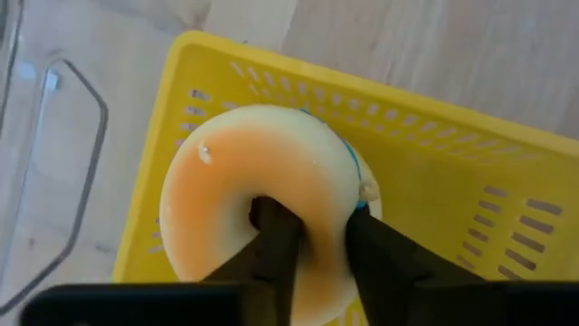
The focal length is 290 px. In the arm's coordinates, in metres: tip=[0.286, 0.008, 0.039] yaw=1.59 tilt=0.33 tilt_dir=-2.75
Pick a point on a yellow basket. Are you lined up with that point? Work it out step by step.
Yellow basket: pixel (470, 181)
Going straight down, the gripper lands at: (318, 217)
Gap right in the image ≈ 0.072 m
Gap up in the image ≈ 0.010 m
Image right, in the arm's axes = (cos(yaw), sin(yaw)) = (cos(1.59), sin(1.59)) = (-0.019, 1.000)
Image up, in the arm's axes = (-sin(yaw), cos(yaw)) = (-1.000, -0.019)
Move = gap right × image right + gap up × image up = 0.072 × (-0.019, 1.000) + 0.010 × (-1.000, -0.019) = (-0.011, 0.072) m
Target = tip + move = (0.286, 0.008) + (-0.011, 0.072) = (0.275, 0.080) m
Distance to move = √((-0.011)² + 0.072²) = 0.073 m
Lined up (within 0.02 m)? 0.073 ≥ 0.02, so no
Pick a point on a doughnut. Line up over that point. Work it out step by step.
Doughnut: pixel (258, 181)
Going straight down, the gripper lands at: (318, 217)
Gap right in the image ≈ -0.018 m
Gap up in the image ≈ 0.015 m
Image right, in the arm's axes = (cos(yaw), sin(yaw)) = (cos(1.59), sin(1.59)) = (-0.019, 1.000)
Image up, in the arm's axes = (-sin(yaw), cos(yaw)) = (-1.000, -0.019)
Move = gap right × image right + gap up × image up = -0.018 × (-0.019, 1.000) + 0.015 × (-1.000, -0.019) = (-0.015, -0.018) m
Target = tip + move = (0.286, 0.008) + (-0.015, -0.018) = (0.271, -0.010) m
Distance to move = √((-0.015)² + (-0.018)²) = 0.023 m
Lined up before moving (within 0.02 m)? 0.023 ≥ 0.02, so no
